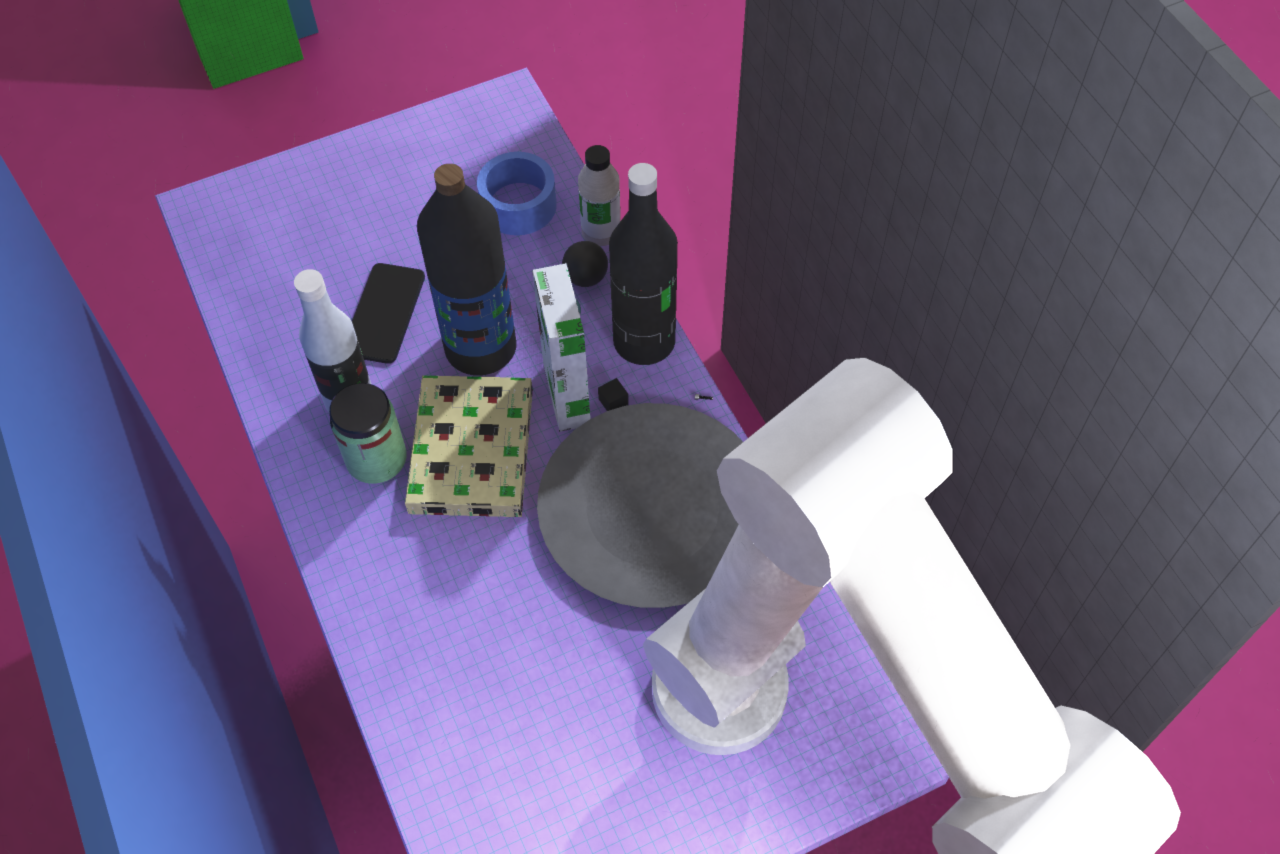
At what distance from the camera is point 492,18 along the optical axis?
332.1 cm

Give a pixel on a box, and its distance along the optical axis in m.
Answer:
(562,346), 1.505 m

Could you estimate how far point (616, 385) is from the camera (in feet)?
5.426

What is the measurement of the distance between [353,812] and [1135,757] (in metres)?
1.720

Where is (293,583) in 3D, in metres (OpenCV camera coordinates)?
(-0.632, 0.286, 2.578)

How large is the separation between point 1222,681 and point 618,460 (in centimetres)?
139.8

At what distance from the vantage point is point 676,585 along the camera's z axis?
5.042 feet

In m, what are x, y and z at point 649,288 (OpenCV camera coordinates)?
(0.011, -0.154, 1.568)

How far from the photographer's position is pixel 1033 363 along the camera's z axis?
1.679m

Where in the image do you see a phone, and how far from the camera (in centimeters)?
[386, 310], 173.4 centimeters

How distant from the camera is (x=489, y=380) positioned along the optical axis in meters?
1.657

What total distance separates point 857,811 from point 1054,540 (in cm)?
54.8

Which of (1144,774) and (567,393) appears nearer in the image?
(1144,774)

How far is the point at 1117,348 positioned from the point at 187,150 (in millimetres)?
2272

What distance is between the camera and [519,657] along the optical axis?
150.9 centimetres

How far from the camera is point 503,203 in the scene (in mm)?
1768

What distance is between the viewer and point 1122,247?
55.97 inches

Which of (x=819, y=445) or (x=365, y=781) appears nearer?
(x=819, y=445)
